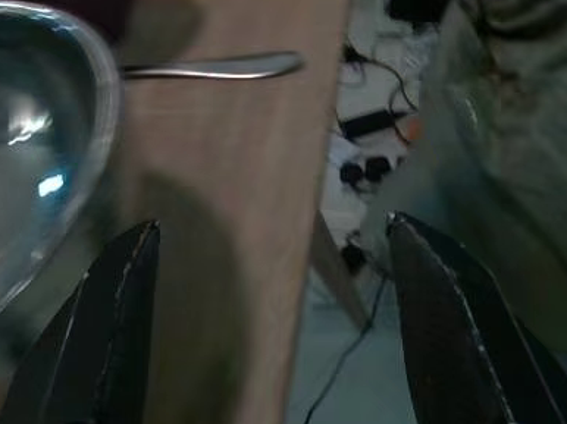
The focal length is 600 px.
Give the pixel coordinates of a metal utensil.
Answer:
(212, 68)

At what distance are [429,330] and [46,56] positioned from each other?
0.155 metres

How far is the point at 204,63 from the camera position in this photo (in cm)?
28.3

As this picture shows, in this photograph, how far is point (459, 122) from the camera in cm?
71.6

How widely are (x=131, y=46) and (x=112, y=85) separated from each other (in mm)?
164

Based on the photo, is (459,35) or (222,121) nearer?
(222,121)

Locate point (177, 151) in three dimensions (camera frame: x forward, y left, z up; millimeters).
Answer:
(245, 44, 25)

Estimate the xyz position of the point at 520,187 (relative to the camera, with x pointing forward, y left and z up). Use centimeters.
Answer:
(68.0, -25.7, 2.9)

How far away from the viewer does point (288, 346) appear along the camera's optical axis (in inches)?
7.07

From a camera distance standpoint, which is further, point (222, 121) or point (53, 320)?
point (222, 121)

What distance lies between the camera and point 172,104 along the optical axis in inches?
10.51

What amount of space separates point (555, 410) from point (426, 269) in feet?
0.092

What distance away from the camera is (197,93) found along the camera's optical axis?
0.270 metres

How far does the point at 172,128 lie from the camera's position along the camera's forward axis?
0.838 ft

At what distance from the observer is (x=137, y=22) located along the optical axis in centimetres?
32.6

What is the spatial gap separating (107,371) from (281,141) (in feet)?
0.584

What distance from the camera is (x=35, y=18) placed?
18.4 centimetres

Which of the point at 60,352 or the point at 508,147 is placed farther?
the point at 508,147
